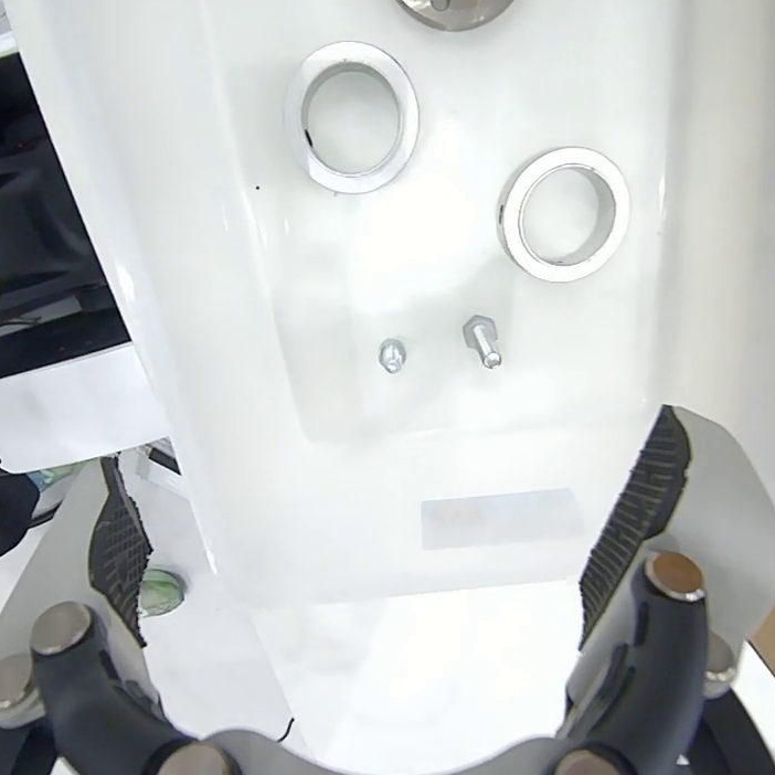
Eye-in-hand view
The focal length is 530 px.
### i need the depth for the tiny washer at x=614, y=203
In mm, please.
around 203 mm

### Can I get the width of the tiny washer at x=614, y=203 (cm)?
around 5.1 cm

